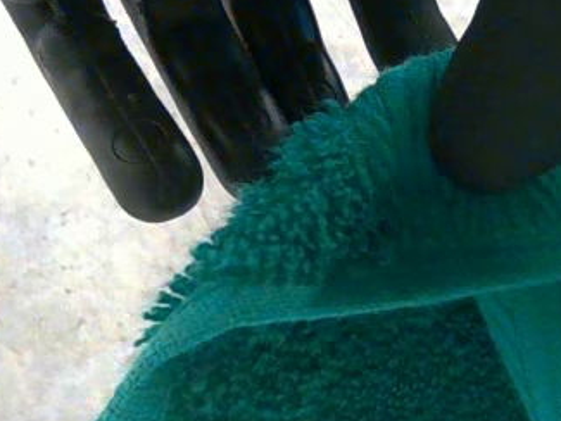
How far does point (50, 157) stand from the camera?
699mm

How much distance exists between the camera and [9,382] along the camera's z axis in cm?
62.2

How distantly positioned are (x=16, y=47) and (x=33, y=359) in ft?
1.078

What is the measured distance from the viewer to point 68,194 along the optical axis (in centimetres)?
68.8

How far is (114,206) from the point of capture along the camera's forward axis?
0.690 metres

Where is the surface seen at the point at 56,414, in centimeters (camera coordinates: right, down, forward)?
(-19.8, 18.1, 61.7)

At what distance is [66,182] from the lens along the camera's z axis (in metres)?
0.692

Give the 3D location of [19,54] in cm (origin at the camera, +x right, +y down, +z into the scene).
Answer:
(-27.2, -16.4, 73.3)

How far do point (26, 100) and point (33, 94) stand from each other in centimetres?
1.0

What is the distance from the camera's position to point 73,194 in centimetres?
68.9

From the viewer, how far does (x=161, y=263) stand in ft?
2.214

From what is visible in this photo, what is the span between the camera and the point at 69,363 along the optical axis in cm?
63.3
